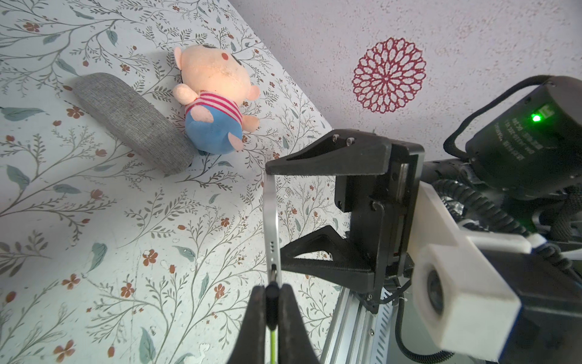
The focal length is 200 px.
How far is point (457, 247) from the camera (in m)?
0.090
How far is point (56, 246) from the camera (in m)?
0.200
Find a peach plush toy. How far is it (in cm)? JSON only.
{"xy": [215, 89], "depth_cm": 31.9}
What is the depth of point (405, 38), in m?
0.488
